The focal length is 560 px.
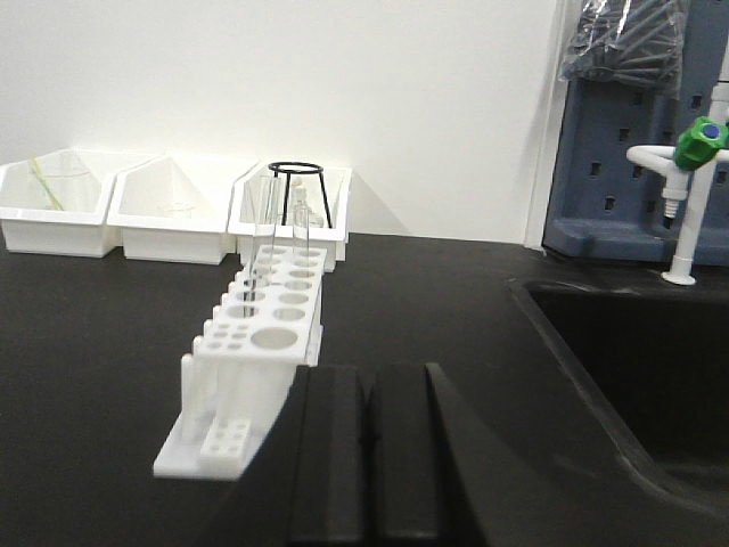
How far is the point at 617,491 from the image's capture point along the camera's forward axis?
1.305 feet

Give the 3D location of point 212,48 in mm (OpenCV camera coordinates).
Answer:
(-237, -325, 892)

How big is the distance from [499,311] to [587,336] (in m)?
0.182

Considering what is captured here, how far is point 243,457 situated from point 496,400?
0.228 meters

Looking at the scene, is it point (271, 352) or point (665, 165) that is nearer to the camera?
point (271, 352)

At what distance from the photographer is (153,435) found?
0.420 metres

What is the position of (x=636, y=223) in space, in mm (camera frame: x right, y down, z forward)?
(452, -52, 946)

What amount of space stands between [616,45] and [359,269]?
0.479 metres

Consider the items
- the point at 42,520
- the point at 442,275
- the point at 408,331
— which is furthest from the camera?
the point at 442,275

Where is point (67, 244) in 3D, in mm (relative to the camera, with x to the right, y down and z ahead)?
(-398, -15, 767)

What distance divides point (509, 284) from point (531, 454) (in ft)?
1.246

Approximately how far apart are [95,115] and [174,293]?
42.4 cm

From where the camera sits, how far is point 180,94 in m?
0.913

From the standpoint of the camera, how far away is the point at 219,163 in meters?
0.936

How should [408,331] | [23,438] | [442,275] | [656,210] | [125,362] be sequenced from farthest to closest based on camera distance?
[656,210] > [442,275] > [408,331] > [125,362] > [23,438]

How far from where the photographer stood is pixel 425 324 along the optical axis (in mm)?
641

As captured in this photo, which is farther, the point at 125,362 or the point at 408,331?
the point at 408,331

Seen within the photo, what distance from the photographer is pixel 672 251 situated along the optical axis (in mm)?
876

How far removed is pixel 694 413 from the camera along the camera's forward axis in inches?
32.32

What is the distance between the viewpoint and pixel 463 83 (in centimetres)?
90.9

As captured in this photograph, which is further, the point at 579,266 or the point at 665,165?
the point at 579,266

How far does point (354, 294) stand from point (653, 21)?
22.59 inches

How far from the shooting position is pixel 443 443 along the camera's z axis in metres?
0.088
